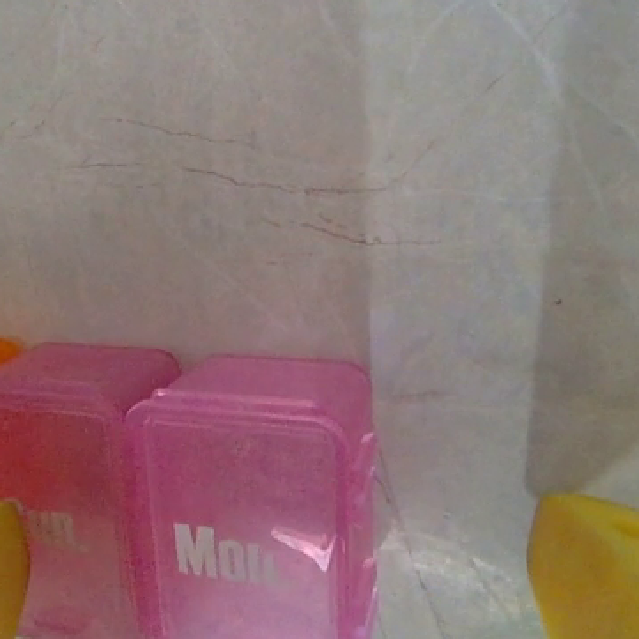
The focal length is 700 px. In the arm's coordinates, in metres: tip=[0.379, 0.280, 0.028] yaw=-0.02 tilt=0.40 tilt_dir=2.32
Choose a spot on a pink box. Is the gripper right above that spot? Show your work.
Pink box: at (36, 425)
Spot straight below the gripper: (273, 535)
Gap right in the picture ≈ -0.029 m
Gap up in the picture ≈ 0.015 m
Picture right, in the arm's axes = (cos(yaw), sin(yaw)) = (cos(-0.02), sin(-0.02)) = (1.000, -0.020)
Picture up, in the arm's axes = (-sin(yaw), cos(yaw)) = (0.020, 1.000)
Move = gap right * picture right + gap up * picture up = -0.029 * (1.000, -0.020) + 0.015 * (0.020, 1.000) = (-0.029, 0.016) m
New position = tip + move = (0.379, 0.280) + (-0.029, 0.016) = (0.350, 0.296) m
Length of the move = sqrt((-0.029)^2 + 0.016^2) = 0.033 m
Lined up (within 0.02 m)? 0.033 >= 0.02, so no
